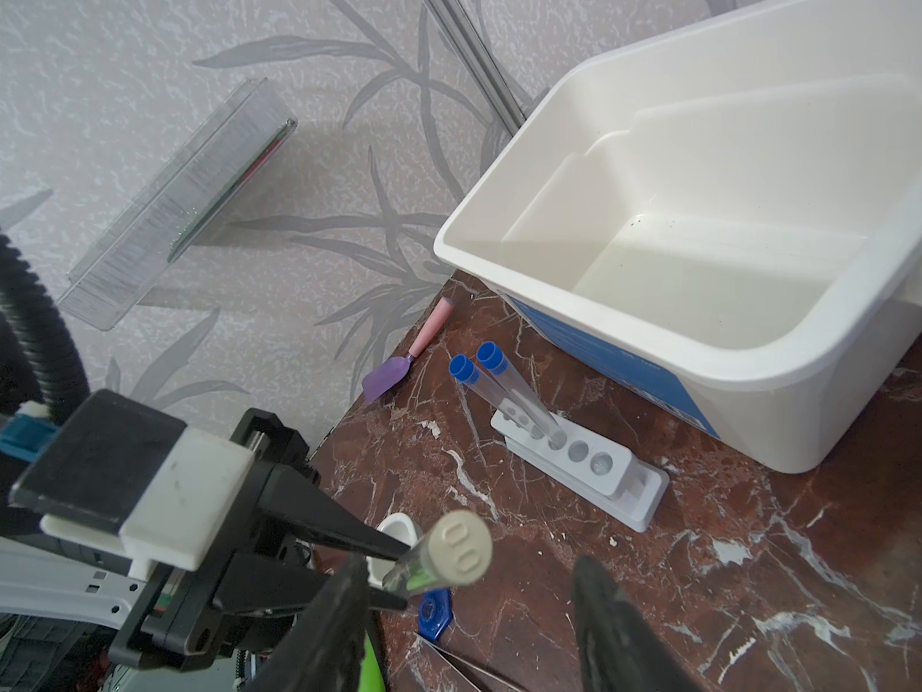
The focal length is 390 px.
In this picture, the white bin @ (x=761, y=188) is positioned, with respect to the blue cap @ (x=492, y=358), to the right.
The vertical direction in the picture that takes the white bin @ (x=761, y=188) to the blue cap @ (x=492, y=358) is down.
